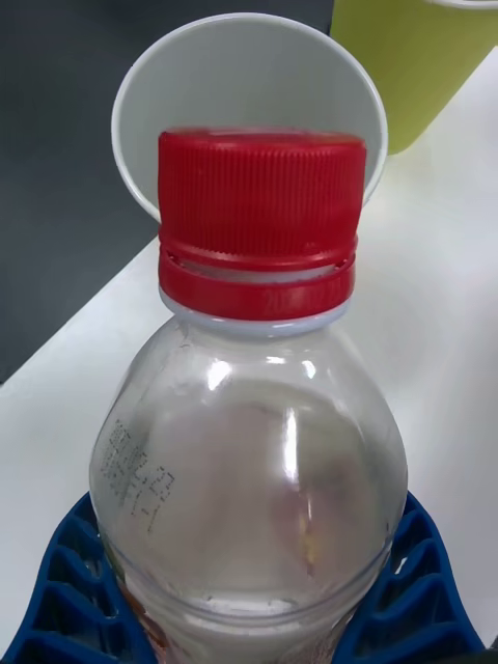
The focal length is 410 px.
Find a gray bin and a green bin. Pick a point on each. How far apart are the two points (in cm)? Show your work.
Gray bin: at (249, 92), depth: about 38.8 cm
Green bin: at (409, 63), depth: about 40.8 cm
Difference in the image plane: about 16.7 cm
Depth difference = 40.8 - 38.8 = 2.0 cm
Straight-line distance = sqrt(difference in the image plane^2 + depth difference^2) = sqrt(16.7^2 + 2.0^2) = 16.8 cm
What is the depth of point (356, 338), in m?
0.509
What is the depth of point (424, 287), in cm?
52.9
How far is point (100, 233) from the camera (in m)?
0.530
